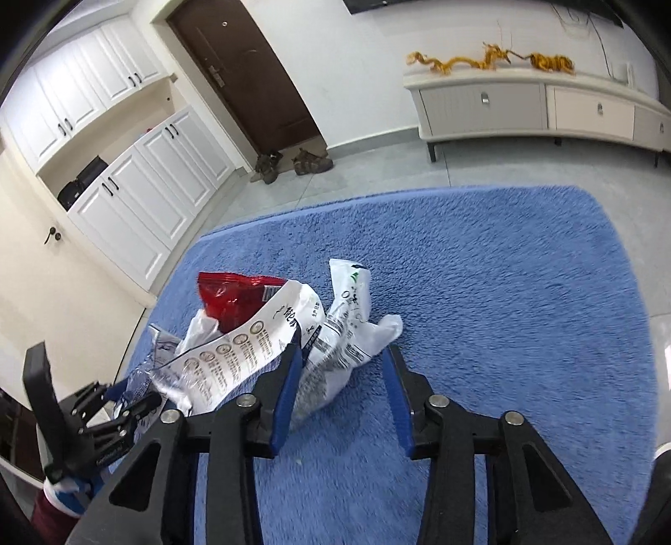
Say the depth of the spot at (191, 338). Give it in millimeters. 163 mm.
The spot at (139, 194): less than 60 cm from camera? No.
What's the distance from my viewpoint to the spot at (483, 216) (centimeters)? 19.7 cm.
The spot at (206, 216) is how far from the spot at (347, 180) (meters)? 1.328 m.
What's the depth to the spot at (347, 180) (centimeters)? 130.4 cm.
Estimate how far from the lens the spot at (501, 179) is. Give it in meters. 0.846 m.
